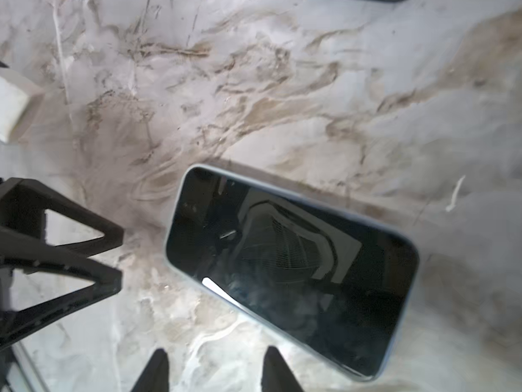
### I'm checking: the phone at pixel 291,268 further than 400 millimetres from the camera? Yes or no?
No.

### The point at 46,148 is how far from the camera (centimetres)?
28.9 centimetres.

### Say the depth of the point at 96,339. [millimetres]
233 millimetres.

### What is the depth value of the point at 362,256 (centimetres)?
15.6 centimetres.

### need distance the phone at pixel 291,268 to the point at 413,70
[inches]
4.7 inches.

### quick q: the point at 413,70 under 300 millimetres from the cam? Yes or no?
Yes.

